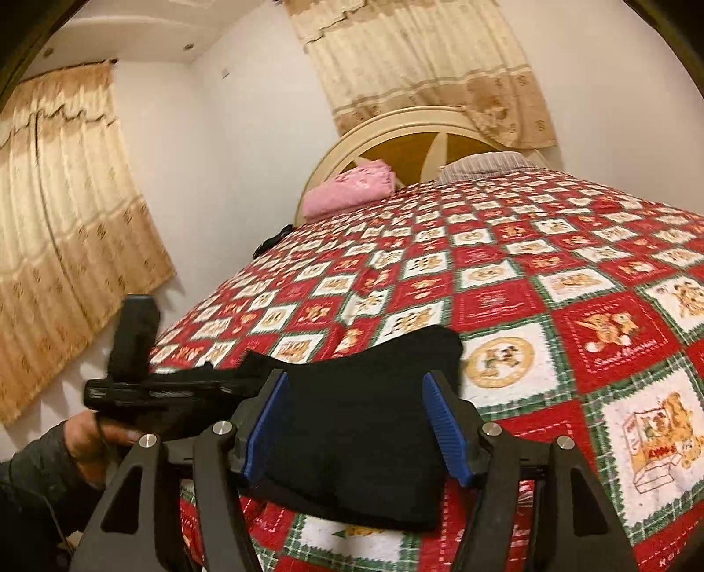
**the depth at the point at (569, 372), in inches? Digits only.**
5.0

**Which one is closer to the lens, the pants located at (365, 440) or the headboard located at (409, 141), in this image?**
pants

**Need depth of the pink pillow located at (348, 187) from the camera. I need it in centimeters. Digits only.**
146.9

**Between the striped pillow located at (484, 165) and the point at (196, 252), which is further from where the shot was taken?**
point at (196, 252)

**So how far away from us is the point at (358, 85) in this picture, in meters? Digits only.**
1.424

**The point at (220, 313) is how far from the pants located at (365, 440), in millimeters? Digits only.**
614

